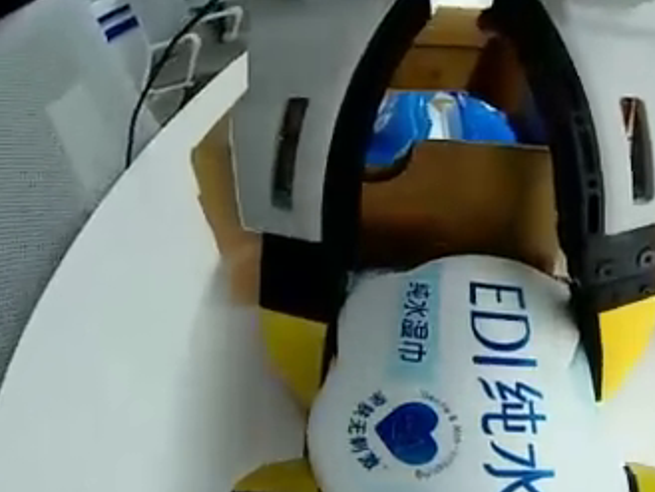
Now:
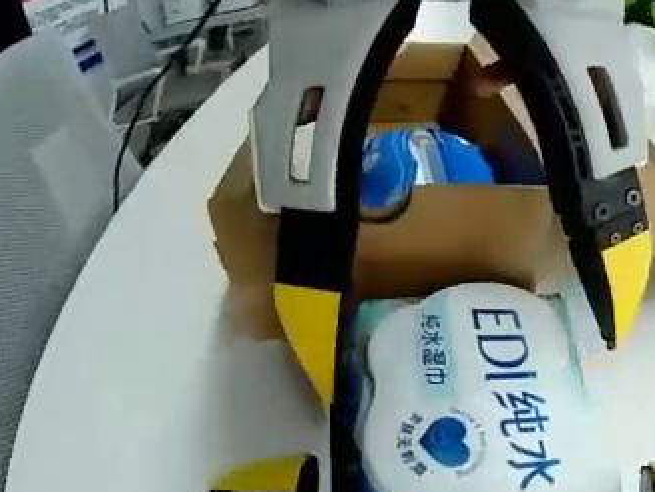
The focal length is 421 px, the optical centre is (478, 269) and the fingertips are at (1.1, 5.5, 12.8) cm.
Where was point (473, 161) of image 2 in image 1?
[497, 124]
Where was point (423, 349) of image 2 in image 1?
[402, 320]
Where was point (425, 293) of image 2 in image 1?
[417, 262]
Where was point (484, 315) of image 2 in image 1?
[484, 290]
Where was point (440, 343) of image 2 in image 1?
[425, 315]
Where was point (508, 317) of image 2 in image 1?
[512, 295]
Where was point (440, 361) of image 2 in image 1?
[421, 336]
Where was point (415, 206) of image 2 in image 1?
[419, 162]
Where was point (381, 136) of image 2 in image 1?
[398, 97]
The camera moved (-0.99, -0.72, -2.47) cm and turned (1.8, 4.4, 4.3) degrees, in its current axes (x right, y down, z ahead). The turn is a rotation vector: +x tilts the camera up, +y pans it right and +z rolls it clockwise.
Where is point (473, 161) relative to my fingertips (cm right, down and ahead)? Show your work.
In image 1: (497, 124)
Lens distortion: too large to triangulate
Depth by eye ~ 25.3 cm
Right of the camera ~ -0.3 cm
Down from the camera ~ -6.7 cm
From the fingertips = (right, down, depth) - fingertips = (-0.3, -6.7, 25.3) - (1.1, 5.5, 12.8) = (-1.4, -12.2, 12.5) cm
Is that point where the fingertips would close? no
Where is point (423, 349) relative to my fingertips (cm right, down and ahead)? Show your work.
In image 1: (402, 320)
Lens distortion: small
With the camera's turn undone = (402, 320) rotated by (-1.8, -4.4, -4.3) degrees = (372, 341)
Disparity in x = 372 - 423 = -51 px
Pixels from centre = 372 - 478 = -106 px
Depth = (focal length * move right - pixels from centre * move ahead) / disparity = (421 * (-0.99) - (-106) * (-2.47)) / (-51) = (-416.79 - 261.82) / (-51) = -678.61 / (-51) = 13.3 cm
Right of the camera = (x - centre x) * depth / focal length = (423 - 478) * 13.3 / 421 = -1.7 cm
Down from the camera = (y - centre y) * depth / focal length = (349 - 269) * 13.3 / 421 = 2.5 cm
From the fingertips = (right, down, depth) - fingertips = (-1.7, 2.5, 13.3) - (1.1, 5.5, 12.8) = (-2.8, -3.0, 0.5) cm
Is that point where the fingertips would close? no
